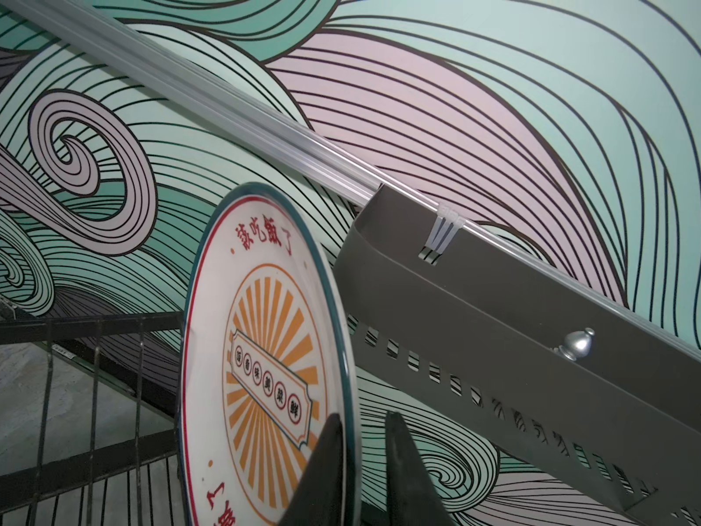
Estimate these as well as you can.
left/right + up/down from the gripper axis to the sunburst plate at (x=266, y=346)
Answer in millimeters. 53 to the left; 27 down
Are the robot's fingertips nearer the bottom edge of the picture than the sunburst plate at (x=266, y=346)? yes
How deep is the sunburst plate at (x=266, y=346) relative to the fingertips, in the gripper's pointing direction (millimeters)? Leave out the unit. 66
